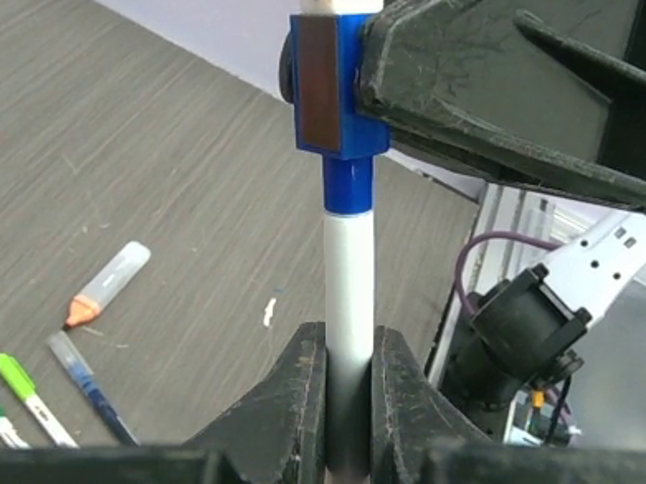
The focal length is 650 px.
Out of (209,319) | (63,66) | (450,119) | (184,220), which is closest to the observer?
(450,119)

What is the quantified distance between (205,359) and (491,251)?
1.156ft

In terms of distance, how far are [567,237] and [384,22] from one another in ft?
2.456

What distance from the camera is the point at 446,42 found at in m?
0.105

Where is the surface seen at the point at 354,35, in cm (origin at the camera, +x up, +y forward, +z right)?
(3.2, 10.1, 0.5)

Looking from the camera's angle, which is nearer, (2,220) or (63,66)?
(2,220)

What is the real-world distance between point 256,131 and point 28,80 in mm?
238

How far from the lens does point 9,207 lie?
57.6 centimetres

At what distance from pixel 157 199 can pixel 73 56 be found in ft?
0.708

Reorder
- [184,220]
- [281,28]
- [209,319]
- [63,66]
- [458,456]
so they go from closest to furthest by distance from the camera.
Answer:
[458,456], [209,319], [184,220], [63,66], [281,28]

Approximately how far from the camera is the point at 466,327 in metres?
0.633

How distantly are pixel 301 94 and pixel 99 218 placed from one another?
52.9 cm

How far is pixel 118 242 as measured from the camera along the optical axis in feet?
1.930

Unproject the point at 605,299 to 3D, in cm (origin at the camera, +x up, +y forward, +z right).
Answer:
(-4.3, 47.4, 21.2)

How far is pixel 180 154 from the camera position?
26.73 inches

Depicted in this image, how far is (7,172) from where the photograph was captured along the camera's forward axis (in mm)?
599

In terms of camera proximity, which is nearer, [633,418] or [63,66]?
[633,418]

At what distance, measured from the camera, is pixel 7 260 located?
21.38 inches

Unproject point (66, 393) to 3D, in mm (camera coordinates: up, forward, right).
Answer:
(-114, 488, -191)

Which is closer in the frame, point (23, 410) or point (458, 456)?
point (458, 456)

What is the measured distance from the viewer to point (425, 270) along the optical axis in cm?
68.3

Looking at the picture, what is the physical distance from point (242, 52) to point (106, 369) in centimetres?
47.2

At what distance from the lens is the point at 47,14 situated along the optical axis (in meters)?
0.755
